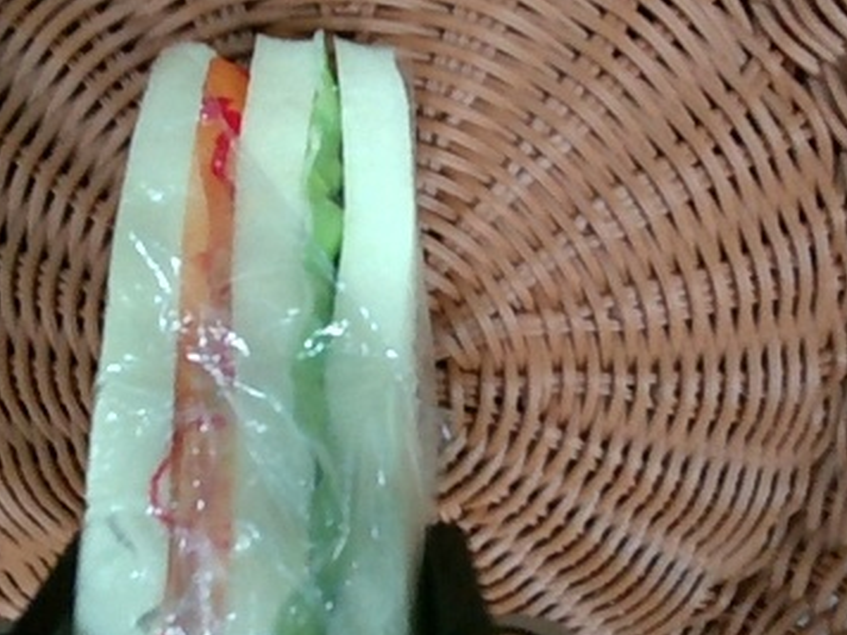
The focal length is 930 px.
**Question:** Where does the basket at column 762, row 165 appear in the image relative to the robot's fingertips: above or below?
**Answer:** above

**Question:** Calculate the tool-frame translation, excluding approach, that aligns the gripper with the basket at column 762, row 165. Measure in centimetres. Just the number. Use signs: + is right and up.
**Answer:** +8.8, +7.0

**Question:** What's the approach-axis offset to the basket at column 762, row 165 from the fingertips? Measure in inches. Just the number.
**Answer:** 1.3

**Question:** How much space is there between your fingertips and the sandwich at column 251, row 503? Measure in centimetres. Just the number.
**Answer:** 3.5

